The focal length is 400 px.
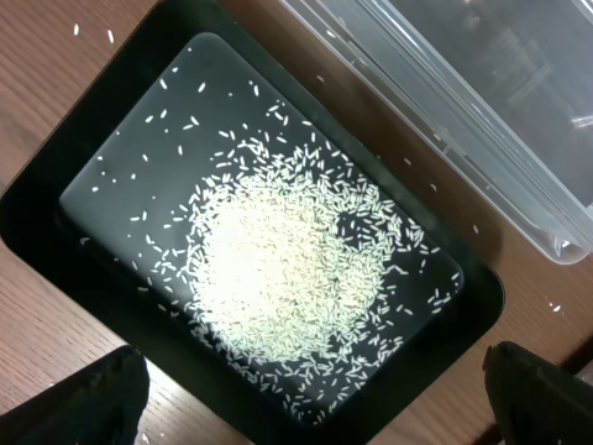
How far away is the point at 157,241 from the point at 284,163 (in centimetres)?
10.3

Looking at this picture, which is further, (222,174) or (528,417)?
(222,174)

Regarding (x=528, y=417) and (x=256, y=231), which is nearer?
(x=528, y=417)

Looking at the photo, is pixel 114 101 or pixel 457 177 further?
pixel 457 177

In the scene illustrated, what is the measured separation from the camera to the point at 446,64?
0.160 meters

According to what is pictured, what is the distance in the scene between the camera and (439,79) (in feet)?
0.534

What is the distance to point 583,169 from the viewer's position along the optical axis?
26.1 centimetres

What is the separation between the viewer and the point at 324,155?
26.5cm

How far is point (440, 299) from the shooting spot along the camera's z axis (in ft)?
0.929

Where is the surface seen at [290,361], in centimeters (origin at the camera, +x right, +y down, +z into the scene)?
(-0.4, 10.2, 29.3)

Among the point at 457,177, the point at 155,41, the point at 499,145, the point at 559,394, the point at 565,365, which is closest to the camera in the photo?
the point at 559,394

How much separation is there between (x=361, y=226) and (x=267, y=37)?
137mm

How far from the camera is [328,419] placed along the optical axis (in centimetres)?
30.2

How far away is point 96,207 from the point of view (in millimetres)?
276

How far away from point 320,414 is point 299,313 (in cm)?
8.4

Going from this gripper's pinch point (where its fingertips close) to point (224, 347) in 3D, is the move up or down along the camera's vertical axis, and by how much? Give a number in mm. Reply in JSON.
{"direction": "down", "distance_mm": 57}

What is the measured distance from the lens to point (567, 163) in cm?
26.1

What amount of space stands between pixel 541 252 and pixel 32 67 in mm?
366

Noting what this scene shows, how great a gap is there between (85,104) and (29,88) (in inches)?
2.78

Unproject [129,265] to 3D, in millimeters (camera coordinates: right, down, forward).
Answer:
(-116, 30, 284)

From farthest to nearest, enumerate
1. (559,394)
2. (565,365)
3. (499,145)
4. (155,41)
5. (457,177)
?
(565,365) > (457,177) > (155,41) > (499,145) > (559,394)

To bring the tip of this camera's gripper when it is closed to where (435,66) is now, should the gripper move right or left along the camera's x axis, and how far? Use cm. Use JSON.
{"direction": "right", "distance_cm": 5.3}

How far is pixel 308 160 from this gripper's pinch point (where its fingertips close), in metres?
0.186

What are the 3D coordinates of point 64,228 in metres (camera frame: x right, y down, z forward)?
(-0.158, 0.004, 0.279)

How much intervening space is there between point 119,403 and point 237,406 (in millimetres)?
222

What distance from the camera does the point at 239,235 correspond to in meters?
0.276

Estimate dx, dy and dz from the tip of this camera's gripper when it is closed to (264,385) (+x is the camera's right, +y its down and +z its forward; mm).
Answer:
(-26, 87, 203)
